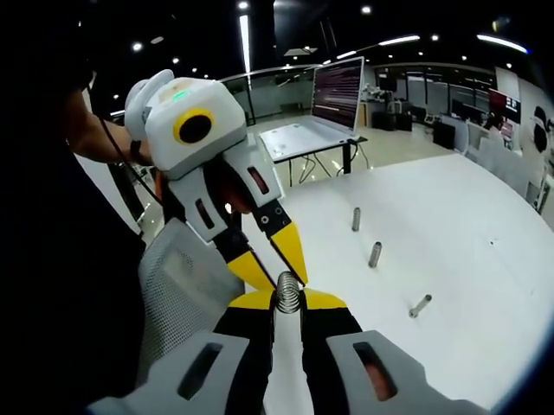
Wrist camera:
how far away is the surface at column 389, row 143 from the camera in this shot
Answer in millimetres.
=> 3123 millimetres.
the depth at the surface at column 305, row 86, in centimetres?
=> 483.8 centimetres.
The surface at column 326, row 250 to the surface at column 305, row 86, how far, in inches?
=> 238.9 inches.
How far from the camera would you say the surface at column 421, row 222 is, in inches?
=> 13.9 inches.
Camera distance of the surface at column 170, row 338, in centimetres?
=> 15.2 centimetres.
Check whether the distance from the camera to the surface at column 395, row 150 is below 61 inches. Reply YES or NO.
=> NO.
